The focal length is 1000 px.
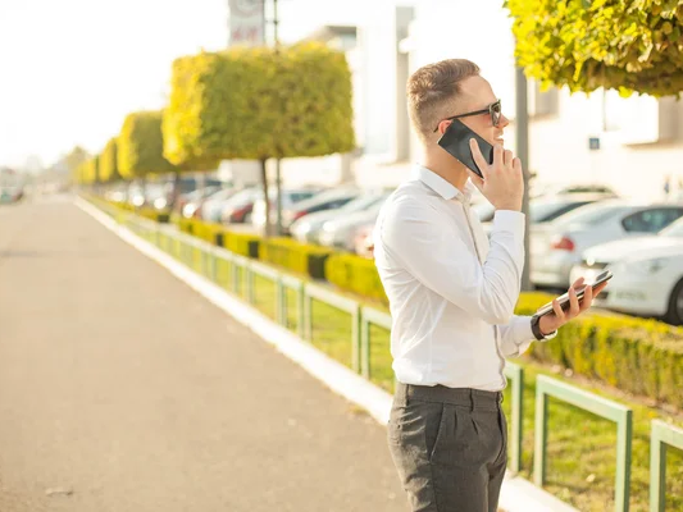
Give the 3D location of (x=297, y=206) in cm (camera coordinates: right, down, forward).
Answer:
(-127, -144, 2915)

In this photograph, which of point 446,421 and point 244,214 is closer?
point 446,421

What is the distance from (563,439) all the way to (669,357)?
1.14 m

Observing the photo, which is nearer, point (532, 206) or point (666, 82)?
point (666, 82)

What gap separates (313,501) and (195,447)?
138cm

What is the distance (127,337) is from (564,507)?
24.6ft

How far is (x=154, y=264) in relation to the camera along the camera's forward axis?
2257 centimetres

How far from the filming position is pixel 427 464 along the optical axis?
268cm

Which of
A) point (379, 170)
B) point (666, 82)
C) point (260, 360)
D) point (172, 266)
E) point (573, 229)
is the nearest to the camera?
point (666, 82)

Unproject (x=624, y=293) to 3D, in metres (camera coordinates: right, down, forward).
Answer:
(3.16, 0.42, 11.08)

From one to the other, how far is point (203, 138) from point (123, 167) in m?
29.5

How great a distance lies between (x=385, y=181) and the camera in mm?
63916

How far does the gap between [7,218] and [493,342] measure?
58950mm

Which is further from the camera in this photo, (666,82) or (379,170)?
(379,170)

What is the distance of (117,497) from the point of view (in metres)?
5.45

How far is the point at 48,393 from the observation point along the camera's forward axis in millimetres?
8271

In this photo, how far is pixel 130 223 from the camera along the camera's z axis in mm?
35596

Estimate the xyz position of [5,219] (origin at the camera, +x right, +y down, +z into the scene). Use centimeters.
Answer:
(-1878, -204, 5588)

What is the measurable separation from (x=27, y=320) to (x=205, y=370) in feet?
15.1

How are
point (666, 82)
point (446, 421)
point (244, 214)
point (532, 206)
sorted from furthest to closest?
point (244, 214)
point (532, 206)
point (666, 82)
point (446, 421)

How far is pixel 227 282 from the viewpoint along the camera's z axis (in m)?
17.4

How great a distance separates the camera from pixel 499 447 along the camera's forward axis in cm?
277

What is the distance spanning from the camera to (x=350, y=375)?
8.56 m
